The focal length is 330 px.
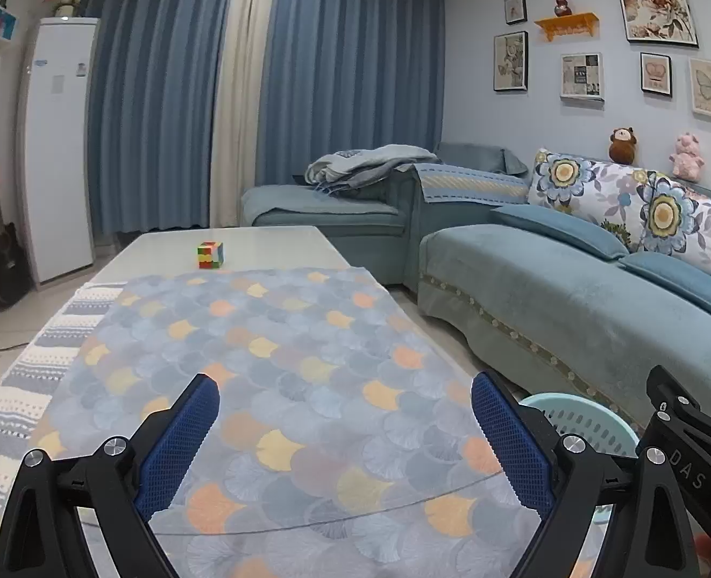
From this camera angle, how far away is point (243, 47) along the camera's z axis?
1.783 m

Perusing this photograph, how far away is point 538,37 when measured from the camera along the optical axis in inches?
54.86

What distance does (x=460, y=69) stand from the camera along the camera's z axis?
2152 millimetres

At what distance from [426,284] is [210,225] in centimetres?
160.7

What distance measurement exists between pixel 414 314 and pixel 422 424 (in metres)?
1.152

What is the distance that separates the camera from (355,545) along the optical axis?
0.661ft

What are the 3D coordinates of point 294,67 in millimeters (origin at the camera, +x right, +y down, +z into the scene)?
(-431, -1593, 1972)

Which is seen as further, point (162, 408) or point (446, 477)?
point (162, 408)

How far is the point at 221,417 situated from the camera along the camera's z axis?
324 mm

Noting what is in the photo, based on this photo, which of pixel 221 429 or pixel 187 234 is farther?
pixel 187 234

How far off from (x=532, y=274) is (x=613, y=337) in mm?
323

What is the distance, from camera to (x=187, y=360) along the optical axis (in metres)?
0.411

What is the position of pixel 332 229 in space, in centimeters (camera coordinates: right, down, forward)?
(-10.1, -25.7, 142.0)

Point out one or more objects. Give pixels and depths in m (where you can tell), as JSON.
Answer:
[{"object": "patterned tablecloth", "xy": [293, 387], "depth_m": 0.387}, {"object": "fridge", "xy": [59, 145]}]

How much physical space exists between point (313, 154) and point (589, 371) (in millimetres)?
2182

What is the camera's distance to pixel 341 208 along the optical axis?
4.905ft

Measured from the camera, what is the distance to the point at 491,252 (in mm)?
1047

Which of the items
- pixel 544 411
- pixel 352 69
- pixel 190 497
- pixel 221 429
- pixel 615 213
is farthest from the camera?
pixel 352 69
